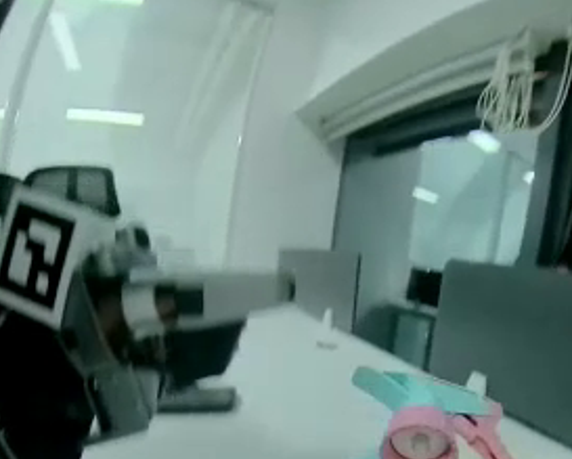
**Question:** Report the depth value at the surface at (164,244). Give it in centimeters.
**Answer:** 181.3 cm from the camera.

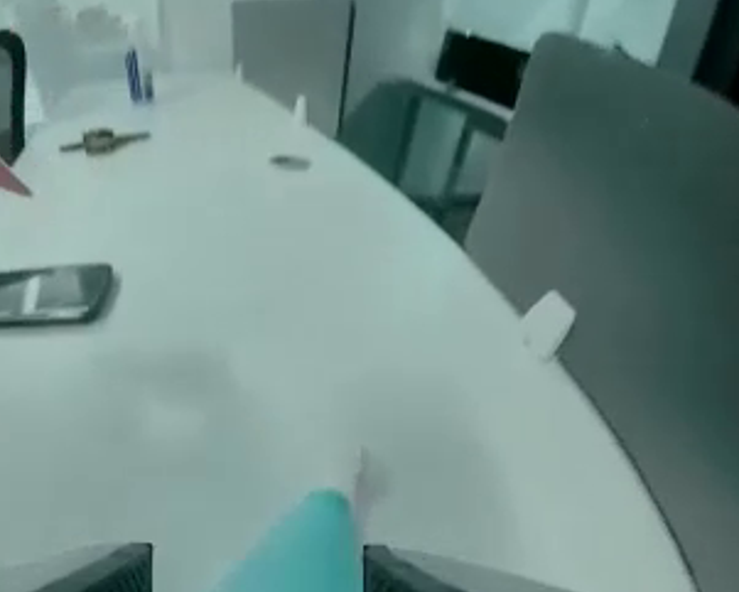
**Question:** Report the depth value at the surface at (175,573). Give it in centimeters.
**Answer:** 14.2 cm from the camera.

